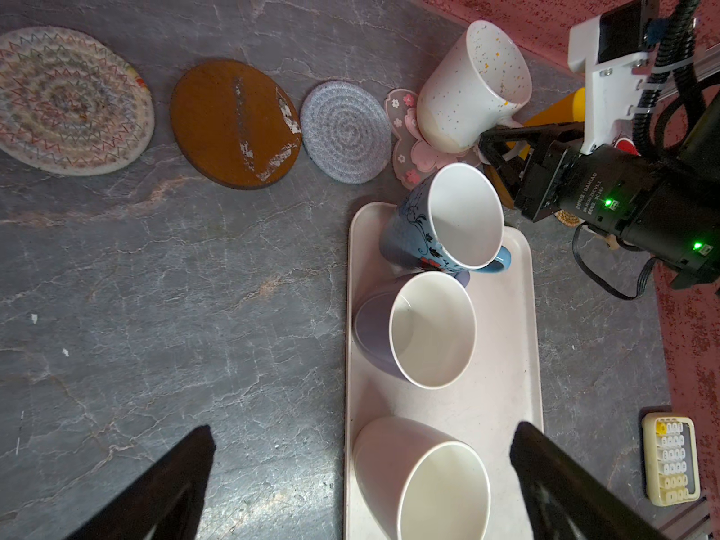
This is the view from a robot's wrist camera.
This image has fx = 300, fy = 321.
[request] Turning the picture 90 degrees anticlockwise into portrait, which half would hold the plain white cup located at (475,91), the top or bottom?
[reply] Top
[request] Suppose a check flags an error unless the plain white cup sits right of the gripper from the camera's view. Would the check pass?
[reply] Yes
